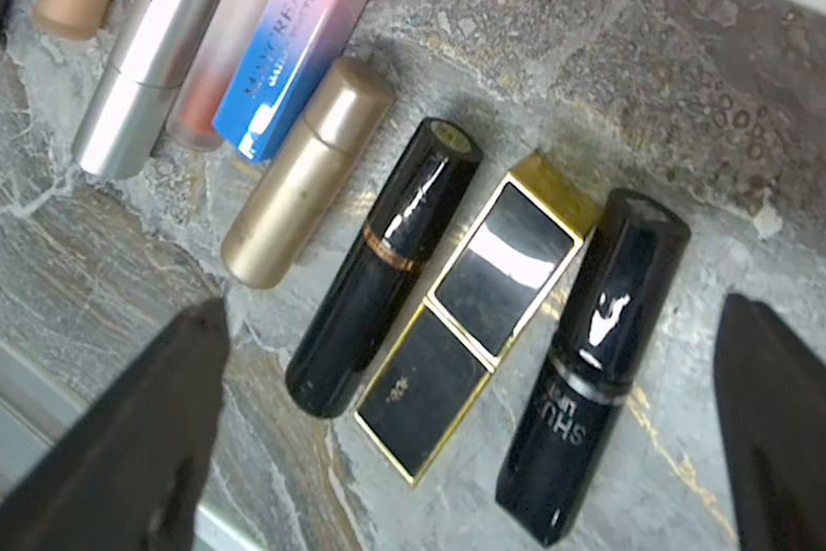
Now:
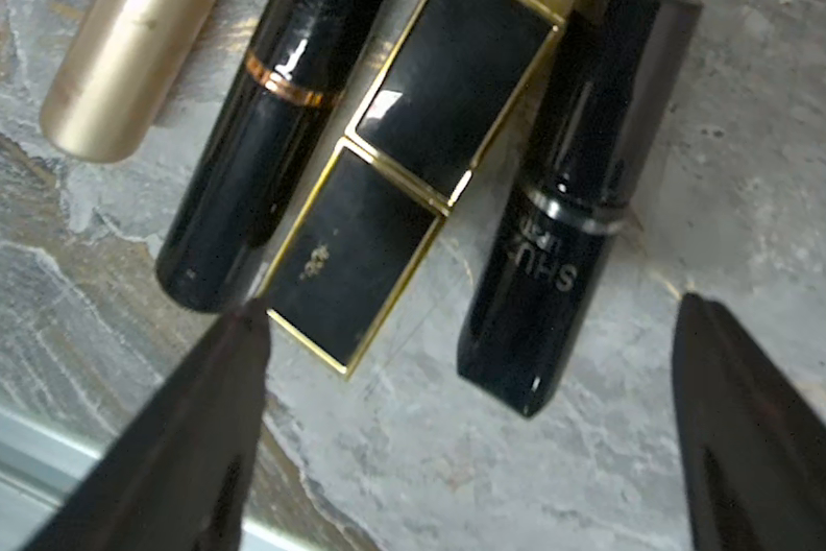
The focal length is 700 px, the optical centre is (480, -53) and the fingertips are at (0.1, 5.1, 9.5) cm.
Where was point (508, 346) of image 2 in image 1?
[533, 483]
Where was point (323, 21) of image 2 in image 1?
[419, 210]
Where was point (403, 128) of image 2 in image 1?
[467, 299]
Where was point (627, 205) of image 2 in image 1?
[630, 384]
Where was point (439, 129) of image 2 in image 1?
[493, 304]
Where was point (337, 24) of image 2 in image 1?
[428, 212]
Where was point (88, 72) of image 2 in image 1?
[257, 222]
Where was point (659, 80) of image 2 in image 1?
[655, 288]
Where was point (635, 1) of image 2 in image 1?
[641, 226]
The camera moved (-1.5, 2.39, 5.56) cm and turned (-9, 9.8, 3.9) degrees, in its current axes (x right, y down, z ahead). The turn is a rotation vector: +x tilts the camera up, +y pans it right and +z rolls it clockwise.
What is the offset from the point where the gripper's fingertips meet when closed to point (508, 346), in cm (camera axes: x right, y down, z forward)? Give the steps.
Same point in image 1: (533, 483)
Lens distortion: small
With the camera's turn undone = (533, 483) rotated by (9, -9.8, -3.9) degrees = (443, 325)
Shift in x = 443 - 508 = -65 px
Pixels from centre = 443 - 480 = -37 px
Depth = (focal length * move right - pixels from centre * move ahead) / shift = (700 * (-1.5) - (-37) * 5.56) / (-65) = (-1050 - (-205.72)) / (-65) = -844.28 / (-65) = 13.0 cm
Right of the camera ~ 0.5 cm
Down from the camera ~ 6.9 cm
Offset = (right, down, depth) - fingertips = (0.5, 6.9, 13.0) - (0.1, 5.1, 9.5) = (0.4, 1.8, 3.5) cm
Between the fingers? no
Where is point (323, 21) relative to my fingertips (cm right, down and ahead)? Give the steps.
Same point in image 1: (419, 210)
Lens distortion: small, but non-square pixels can throw off triangulation
Depth by eye ~ 12.8 cm
Right of the camera = (x - centre x) * depth / focal length = (323 - 480) * 12.8 / 700 = -2.9 cm
Down from the camera = (y - centre y) * depth / focal length = (21 - (-53)) * 12.8 / 700 = 1.4 cm
Offset = (right, down, depth) - fingertips = (-2.9, 1.4, 12.8) - (0.1, 5.1, 9.5) = (-3.0, -3.7, 3.3) cm
Between the fingers? no
